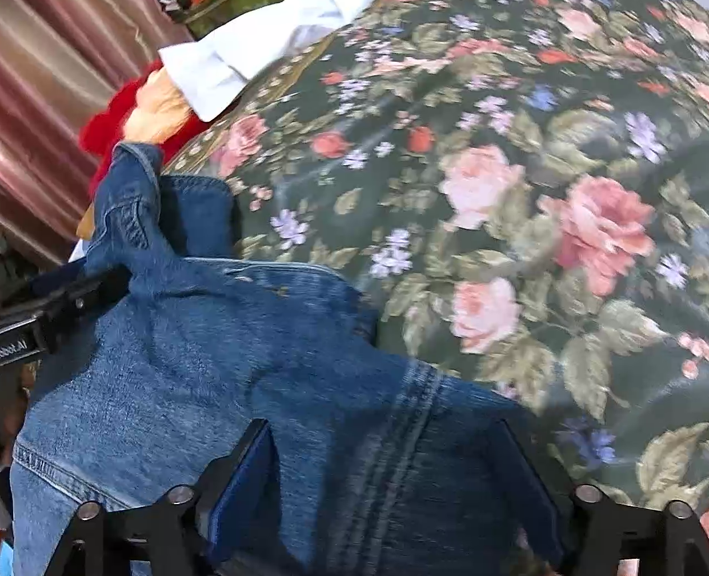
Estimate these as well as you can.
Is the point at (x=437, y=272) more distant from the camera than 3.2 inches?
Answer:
yes
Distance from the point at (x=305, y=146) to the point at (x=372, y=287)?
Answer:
~4.5 inches
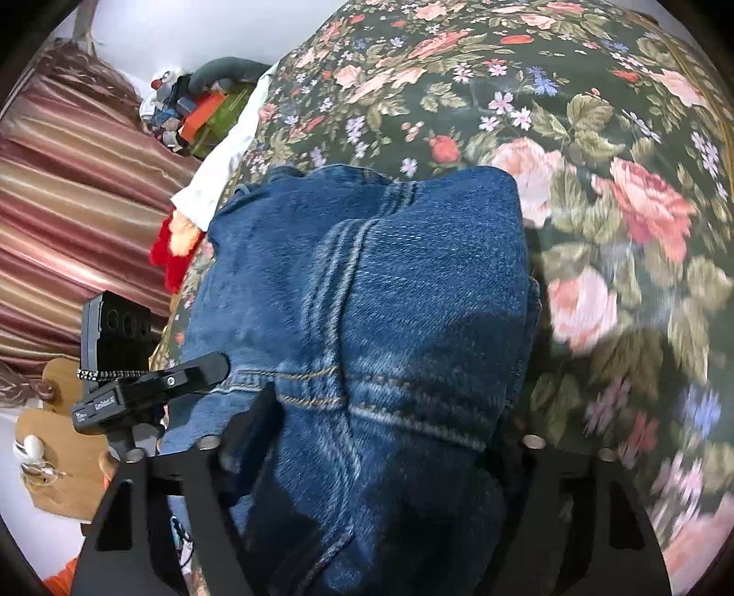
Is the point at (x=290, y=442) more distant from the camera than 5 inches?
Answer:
no
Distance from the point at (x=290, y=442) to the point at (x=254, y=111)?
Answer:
~27.8 inches
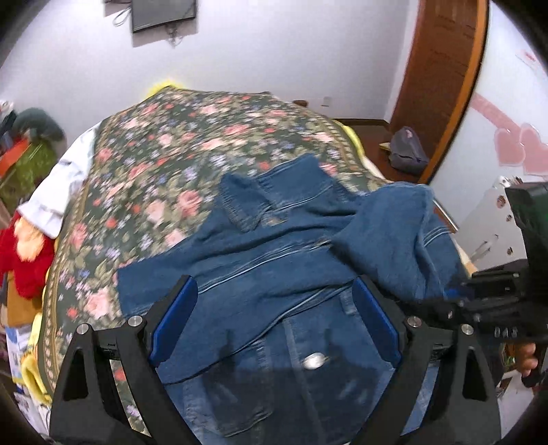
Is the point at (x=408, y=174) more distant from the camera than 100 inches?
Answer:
no
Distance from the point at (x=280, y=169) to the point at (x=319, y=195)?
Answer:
~3.2 inches
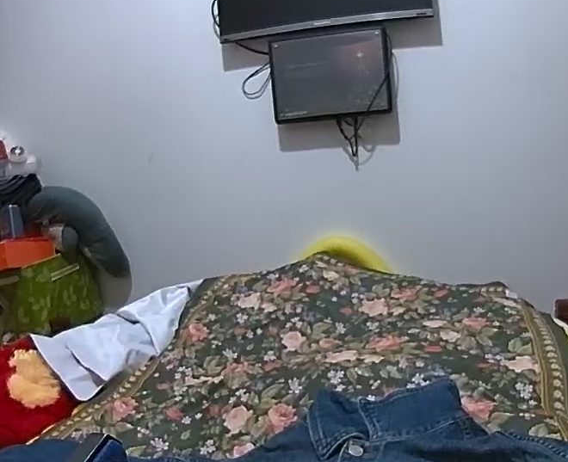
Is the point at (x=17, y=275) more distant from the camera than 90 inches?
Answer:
no
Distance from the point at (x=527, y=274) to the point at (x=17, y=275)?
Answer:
~72.1 inches
